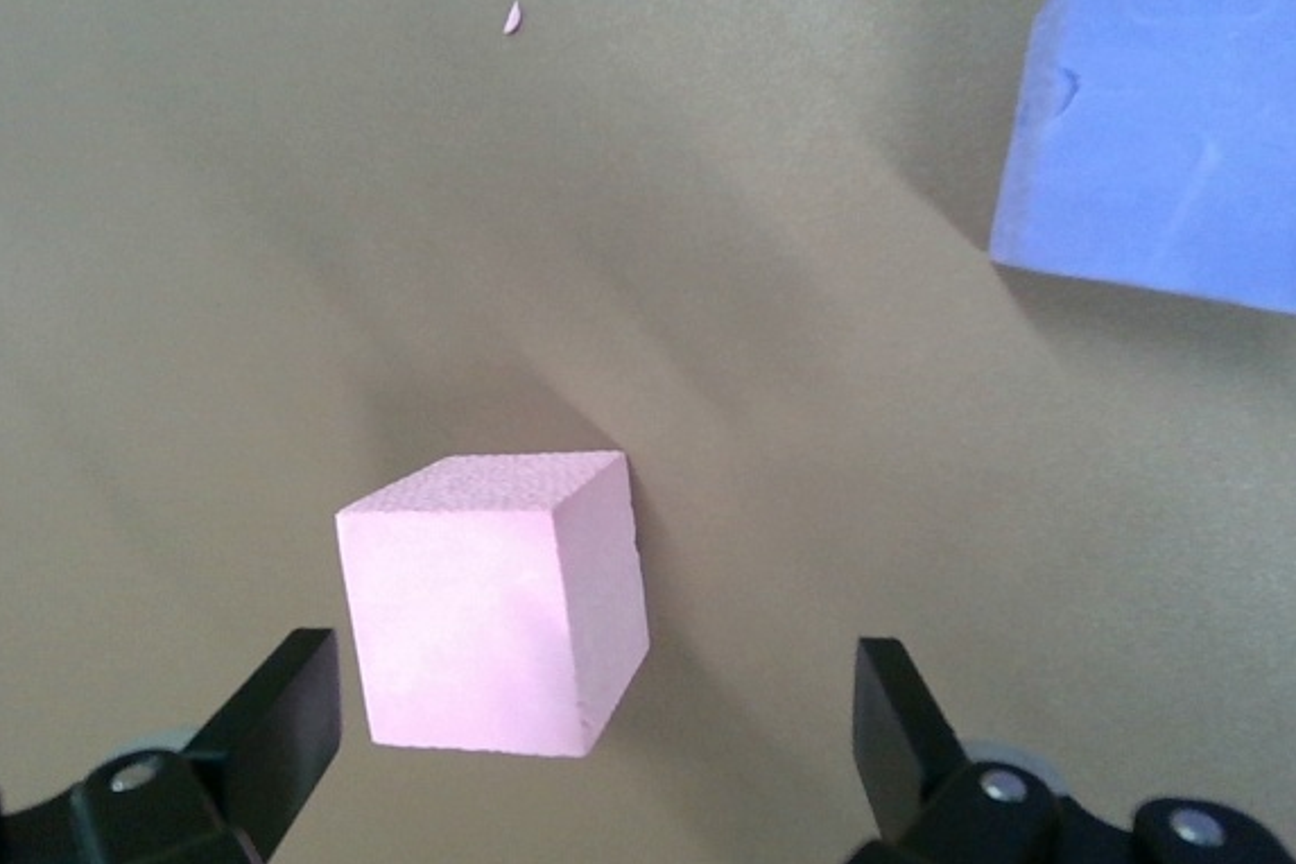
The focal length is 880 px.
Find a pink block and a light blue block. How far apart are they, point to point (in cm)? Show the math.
Pink block: pixel (494, 571), depth ≈ 21.0 cm
Light blue block: pixel (1193, 145), depth ≈ 15.9 cm
Gap in the image plane ≈ 16.4 cm
Depth gap = 21.0 − 15.9 = 5.1 cm
Total distance = √(gap in the image plane² + depth gap²) = √(16.4² + 5.1²) = 17.2 cm
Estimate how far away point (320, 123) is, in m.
0.273
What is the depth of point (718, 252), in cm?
24.5
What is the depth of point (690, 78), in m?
0.241
